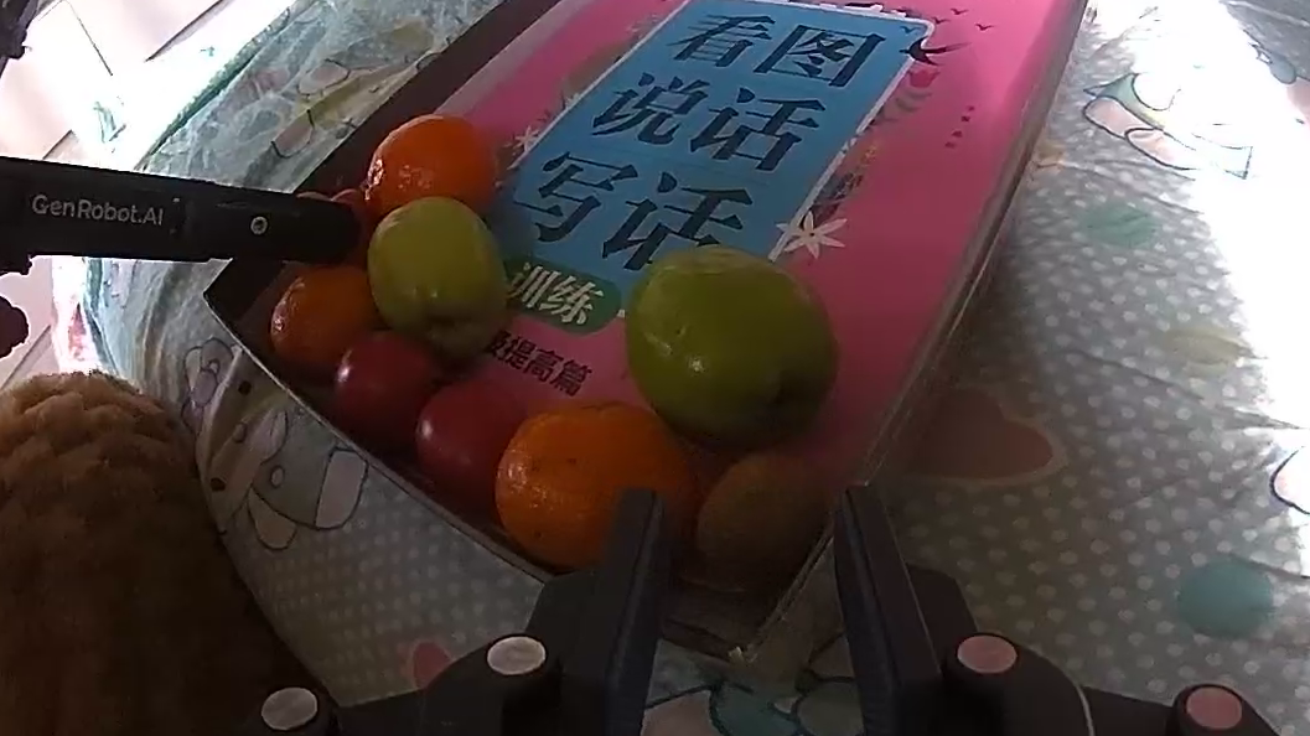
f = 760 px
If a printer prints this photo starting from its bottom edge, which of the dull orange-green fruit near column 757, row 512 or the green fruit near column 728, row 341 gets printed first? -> the dull orange-green fruit
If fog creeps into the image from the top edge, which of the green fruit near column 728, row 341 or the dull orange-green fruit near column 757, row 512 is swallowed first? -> the green fruit
